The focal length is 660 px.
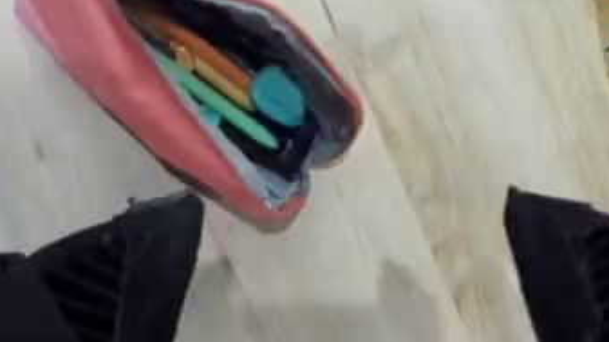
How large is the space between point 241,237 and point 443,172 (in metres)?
0.151

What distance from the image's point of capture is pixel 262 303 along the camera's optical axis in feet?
1.450

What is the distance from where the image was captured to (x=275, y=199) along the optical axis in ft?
1.263

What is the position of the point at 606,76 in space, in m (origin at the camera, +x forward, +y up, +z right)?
(0.503, 0.074, 0.236)

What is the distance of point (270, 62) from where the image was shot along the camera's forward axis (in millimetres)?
426

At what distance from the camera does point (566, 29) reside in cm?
50.0

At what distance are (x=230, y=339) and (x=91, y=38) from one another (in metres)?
0.205

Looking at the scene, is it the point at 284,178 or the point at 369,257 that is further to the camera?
the point at 369,257

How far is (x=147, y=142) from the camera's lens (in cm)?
39.0

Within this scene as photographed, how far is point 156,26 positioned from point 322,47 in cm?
11.7

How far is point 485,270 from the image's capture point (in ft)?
1.542

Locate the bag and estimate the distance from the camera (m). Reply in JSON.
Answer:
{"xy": [62, 4], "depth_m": 0.372}

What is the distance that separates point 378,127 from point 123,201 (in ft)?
0.585

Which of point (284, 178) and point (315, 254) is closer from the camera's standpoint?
point (284, 178)

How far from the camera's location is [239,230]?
444 millimetres

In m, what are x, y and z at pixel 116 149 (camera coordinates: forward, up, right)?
(0.435, 0.014, -0.120)

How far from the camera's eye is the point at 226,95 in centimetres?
42.3

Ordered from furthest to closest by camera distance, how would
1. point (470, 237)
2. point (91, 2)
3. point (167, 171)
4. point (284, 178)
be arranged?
point (470, 237)
point (167, 171)
point (284, 178)
point (91, 2)
